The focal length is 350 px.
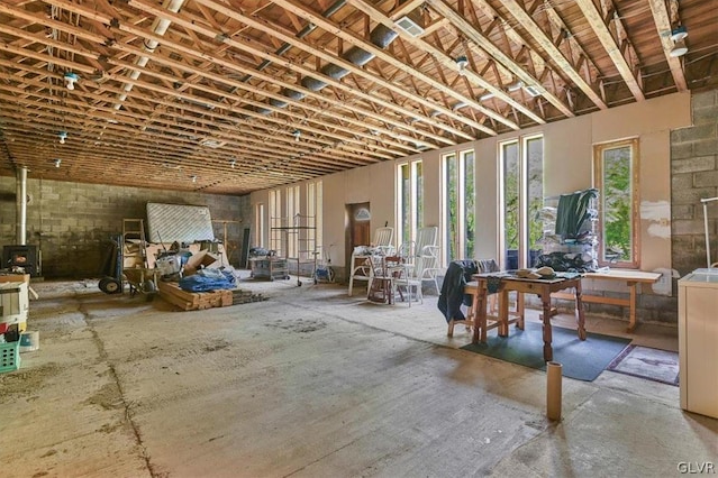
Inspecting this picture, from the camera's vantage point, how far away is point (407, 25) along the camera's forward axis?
3.24 meters

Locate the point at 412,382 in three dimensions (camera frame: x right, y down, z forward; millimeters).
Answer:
(465, 1236, 3053)

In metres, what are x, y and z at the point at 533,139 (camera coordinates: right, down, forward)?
(3.18, -1.81, 6.46)

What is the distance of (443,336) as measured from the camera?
4476 mm

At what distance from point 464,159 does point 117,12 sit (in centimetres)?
624

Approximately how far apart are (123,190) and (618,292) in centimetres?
1471

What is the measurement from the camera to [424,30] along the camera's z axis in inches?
131

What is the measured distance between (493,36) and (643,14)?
141 cm

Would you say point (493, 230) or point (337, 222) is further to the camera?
point (337, 222)

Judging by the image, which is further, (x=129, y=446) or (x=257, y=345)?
(x=257, y=345)

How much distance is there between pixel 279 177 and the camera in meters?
11.4

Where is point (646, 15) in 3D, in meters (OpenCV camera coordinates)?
(2.91, -2.27, 3.59)

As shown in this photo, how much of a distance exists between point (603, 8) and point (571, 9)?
309 mm

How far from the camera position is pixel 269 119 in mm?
5772

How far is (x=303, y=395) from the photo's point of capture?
2.81 m

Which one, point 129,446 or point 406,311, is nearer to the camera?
point 129,446

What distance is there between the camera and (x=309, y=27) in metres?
3.41

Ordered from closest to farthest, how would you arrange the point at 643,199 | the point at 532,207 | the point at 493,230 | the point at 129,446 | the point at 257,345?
the point at 129,446, the point at 257,345, the point at 643,199, the point at 493,230, the point at 532,207

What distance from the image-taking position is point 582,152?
5.66 meters

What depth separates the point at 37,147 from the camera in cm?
756

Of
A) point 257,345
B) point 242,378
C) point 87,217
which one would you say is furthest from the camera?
point 87,217

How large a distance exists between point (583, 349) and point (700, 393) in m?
1.48

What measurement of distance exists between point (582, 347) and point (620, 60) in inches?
127
